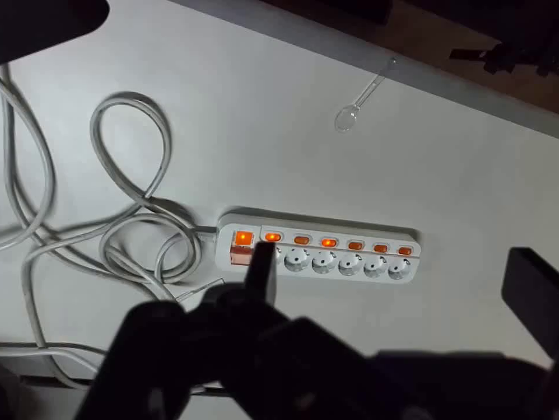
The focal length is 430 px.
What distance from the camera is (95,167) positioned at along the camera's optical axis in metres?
0.557

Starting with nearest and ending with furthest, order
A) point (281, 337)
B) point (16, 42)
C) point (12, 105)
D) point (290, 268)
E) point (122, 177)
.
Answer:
point (281, 337) → point (16, 42) → point (12, 105) → point (122, 177) → point (290, 268)

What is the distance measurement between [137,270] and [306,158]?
0.283m

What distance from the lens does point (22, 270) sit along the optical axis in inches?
23.01

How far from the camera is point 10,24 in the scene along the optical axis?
43.9 cm

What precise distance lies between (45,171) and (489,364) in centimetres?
56.8

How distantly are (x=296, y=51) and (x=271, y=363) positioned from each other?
50.1 centimetres

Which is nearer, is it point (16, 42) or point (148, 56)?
point (16, 42)

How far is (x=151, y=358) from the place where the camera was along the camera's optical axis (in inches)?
3.65

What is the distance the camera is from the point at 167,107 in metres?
0.541

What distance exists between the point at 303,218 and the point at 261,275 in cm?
50.7

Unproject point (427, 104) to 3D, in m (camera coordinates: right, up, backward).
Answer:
(0.210, 0.149, -0.593)

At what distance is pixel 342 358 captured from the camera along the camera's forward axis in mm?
85

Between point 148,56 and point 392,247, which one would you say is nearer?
point 148,56

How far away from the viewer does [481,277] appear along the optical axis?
0.741 m

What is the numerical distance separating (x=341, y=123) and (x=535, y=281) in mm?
474

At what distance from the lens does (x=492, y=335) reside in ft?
2.647

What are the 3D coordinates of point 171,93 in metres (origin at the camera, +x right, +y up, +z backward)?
(-0.131, 0.142, -0.535)

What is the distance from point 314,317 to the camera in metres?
0.710

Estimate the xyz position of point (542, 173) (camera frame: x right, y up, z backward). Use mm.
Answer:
(432, 60, -672)

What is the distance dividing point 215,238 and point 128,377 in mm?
522

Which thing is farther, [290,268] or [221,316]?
[290,268]

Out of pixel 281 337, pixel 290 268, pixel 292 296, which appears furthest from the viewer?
pixel 292 296
